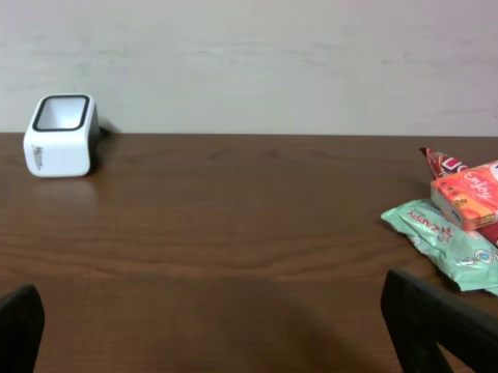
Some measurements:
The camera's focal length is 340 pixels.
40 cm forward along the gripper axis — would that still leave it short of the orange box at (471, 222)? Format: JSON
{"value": false}
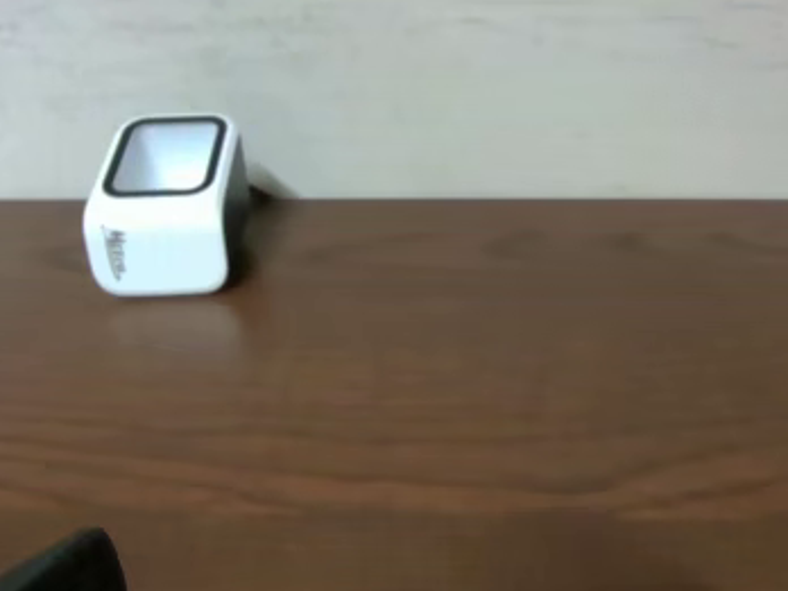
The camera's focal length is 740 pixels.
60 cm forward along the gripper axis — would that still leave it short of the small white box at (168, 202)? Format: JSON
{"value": false}
